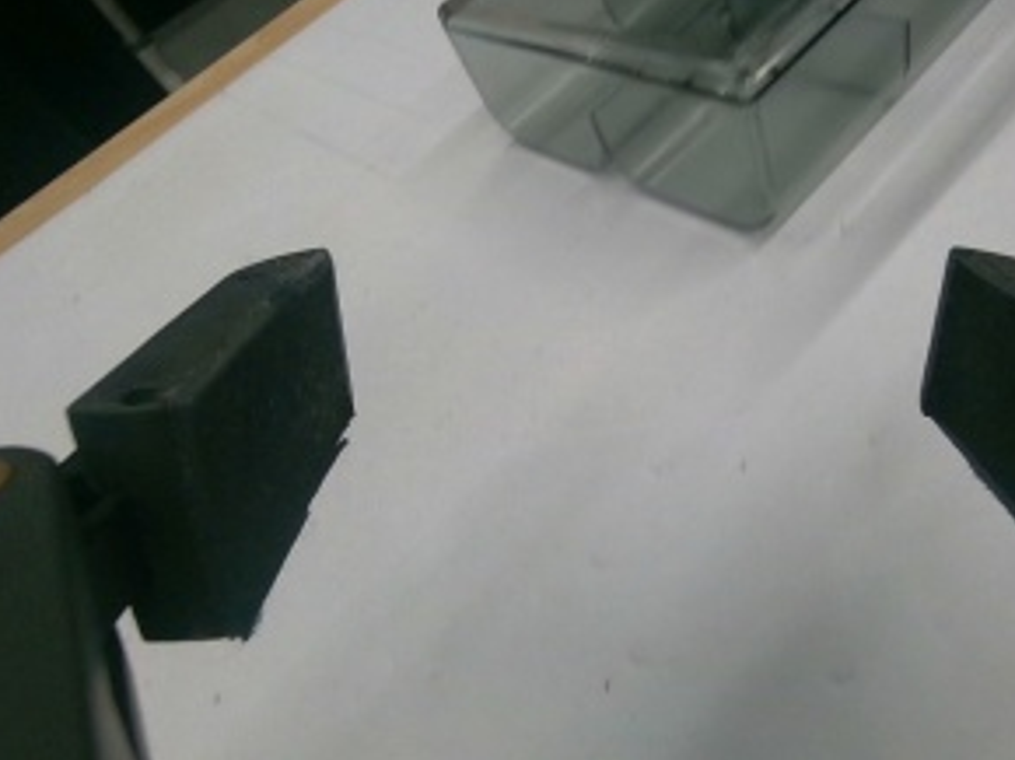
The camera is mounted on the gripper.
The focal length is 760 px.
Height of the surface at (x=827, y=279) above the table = 0.00 m.
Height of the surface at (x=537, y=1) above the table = 0.03 m.
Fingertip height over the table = 0.07 m.
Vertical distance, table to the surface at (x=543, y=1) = 0.03 m.
